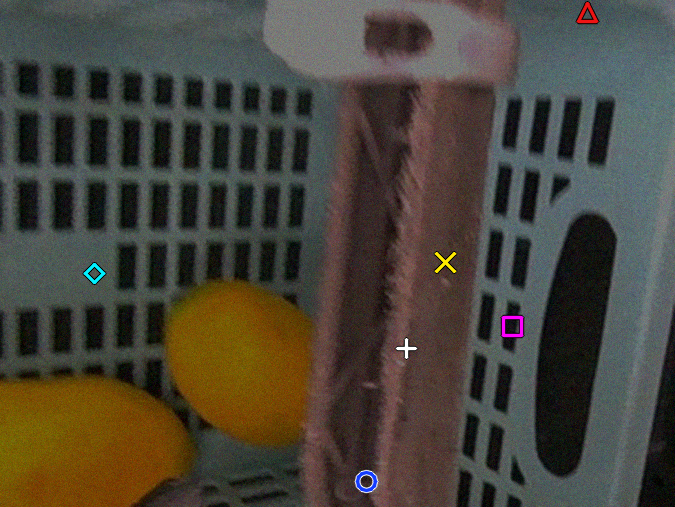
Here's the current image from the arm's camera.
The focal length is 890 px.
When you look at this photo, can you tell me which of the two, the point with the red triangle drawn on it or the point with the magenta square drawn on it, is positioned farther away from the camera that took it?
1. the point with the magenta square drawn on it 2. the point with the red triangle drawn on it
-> 1
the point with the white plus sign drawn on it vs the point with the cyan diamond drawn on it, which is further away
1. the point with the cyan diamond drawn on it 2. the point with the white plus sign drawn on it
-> 1
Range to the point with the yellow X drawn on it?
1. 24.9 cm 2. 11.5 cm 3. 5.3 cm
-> 2
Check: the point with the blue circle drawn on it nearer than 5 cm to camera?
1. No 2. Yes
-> 1
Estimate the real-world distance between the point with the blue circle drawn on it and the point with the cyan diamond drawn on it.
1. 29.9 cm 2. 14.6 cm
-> 1
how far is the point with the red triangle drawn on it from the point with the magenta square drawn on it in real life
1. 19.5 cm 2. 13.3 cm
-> 2
